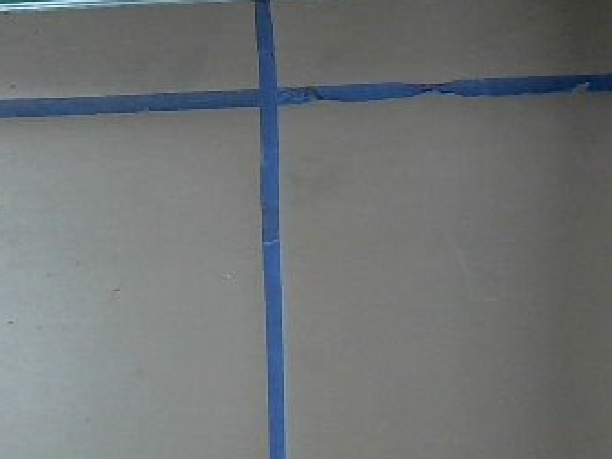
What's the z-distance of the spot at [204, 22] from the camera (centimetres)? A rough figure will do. approx. 48 cm
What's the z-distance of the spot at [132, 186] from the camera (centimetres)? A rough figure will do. approx. 49 cm
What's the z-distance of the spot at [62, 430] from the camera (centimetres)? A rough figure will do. approx. 50 cm
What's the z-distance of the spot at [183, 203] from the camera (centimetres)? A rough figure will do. approx. 49 cm
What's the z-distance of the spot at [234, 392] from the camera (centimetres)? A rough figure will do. approx. 51 cm
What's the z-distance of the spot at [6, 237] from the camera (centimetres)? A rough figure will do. approx. 49 cm
